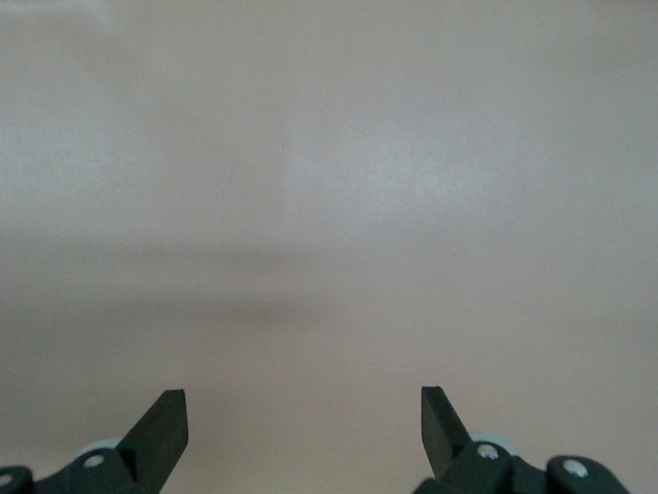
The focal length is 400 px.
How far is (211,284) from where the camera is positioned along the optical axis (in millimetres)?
614

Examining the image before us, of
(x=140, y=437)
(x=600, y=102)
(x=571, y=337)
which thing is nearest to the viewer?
(x=140, y=437)

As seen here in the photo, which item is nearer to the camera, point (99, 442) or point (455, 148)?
point (455, 148)

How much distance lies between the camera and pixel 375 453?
2.098 feet

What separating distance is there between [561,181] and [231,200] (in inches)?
19.50

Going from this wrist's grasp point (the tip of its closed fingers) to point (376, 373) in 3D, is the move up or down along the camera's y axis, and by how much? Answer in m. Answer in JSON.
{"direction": "down", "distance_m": 0.136}

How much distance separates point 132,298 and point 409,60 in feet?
1.82

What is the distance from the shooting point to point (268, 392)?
631 millimetres

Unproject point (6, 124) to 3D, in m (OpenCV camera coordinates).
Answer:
(-0.488, -0.187, 0.592)

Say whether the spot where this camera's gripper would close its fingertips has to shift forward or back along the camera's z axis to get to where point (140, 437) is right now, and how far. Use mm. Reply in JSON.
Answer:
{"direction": "back", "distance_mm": 48}

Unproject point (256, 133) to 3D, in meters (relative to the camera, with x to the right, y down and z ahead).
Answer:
(-0.111, -0.171, 0.589)

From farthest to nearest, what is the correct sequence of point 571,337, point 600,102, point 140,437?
point 571,337 > point 600,102 > point 140,437

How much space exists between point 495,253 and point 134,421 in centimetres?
63.0

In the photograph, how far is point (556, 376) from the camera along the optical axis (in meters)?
0.62

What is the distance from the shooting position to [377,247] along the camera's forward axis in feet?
1.98

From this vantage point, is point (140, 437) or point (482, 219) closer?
point (140, 437)

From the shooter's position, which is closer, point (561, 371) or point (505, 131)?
point (505, 131)

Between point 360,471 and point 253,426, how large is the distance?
0.620 feet

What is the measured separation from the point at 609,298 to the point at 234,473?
25.77 inches

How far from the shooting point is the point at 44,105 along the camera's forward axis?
0.59 meters

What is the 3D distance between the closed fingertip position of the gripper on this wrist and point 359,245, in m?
0.45

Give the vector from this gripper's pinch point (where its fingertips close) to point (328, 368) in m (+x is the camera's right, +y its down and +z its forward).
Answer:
(0.006, 0.129, 0.462)

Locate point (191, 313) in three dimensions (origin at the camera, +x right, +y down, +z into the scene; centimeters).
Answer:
(-21.8, 10.1, 61.9)

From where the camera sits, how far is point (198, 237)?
1.991 ft

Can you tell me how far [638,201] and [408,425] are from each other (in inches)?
19.34

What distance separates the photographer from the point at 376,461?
2.103 feet

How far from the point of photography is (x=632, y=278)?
23.75 inches
